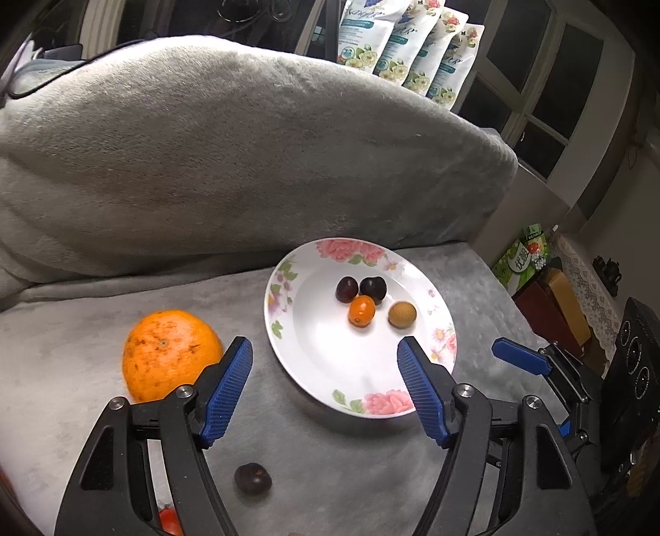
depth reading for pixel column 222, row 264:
22.8 centimeters
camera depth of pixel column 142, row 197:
13.1 centimeters
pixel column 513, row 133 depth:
125.3 centimeters
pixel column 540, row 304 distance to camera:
56.3 centimeters
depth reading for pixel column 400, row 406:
16.2 centimeters
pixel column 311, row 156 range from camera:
17.2 centimeters
